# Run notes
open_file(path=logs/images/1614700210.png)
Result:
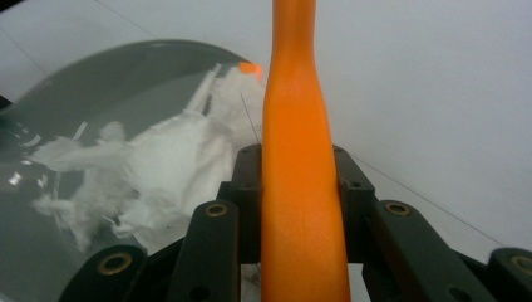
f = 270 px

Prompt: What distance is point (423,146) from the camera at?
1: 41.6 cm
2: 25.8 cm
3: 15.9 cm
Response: 3

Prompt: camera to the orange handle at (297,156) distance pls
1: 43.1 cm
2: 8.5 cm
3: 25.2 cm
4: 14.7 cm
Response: 2

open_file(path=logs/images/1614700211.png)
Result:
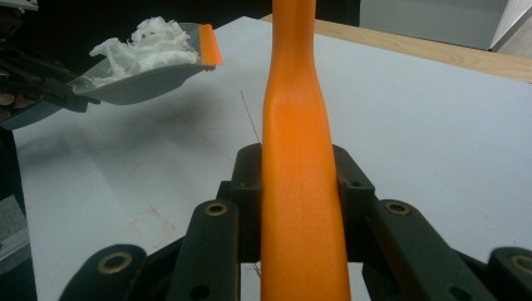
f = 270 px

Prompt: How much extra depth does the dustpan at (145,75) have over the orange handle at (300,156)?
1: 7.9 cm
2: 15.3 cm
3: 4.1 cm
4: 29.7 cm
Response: 2

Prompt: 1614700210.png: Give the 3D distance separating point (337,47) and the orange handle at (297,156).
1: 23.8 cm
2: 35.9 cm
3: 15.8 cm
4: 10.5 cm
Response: 3

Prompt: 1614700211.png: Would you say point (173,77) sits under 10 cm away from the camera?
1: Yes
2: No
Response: 2

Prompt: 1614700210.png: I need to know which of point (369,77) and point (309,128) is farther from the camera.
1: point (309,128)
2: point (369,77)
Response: 2

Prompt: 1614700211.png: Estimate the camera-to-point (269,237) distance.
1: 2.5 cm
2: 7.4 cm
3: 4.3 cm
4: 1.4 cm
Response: 2

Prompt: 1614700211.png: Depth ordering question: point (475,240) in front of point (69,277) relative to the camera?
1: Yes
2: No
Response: 1

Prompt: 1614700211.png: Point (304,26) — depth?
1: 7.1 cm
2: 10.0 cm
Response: 2

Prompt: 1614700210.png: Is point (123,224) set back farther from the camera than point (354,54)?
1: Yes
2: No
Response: 2

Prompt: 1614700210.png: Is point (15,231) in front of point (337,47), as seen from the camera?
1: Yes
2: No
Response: 1

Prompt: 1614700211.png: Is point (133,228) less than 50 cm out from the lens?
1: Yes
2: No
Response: 1

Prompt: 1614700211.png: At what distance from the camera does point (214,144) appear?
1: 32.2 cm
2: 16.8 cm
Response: 1

